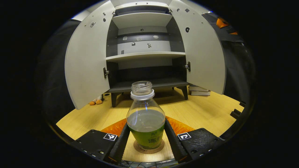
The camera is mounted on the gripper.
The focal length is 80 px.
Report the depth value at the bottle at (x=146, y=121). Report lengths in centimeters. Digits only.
9.5
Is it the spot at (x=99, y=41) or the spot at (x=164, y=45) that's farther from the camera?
spot at (x=164, y=45)
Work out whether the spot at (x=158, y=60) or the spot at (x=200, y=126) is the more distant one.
spot at (x=158, y=60)
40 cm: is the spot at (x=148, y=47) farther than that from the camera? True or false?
true
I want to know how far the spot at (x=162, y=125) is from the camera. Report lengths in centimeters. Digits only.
10.1
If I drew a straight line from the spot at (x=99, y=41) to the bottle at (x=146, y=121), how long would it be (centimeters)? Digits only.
40.2
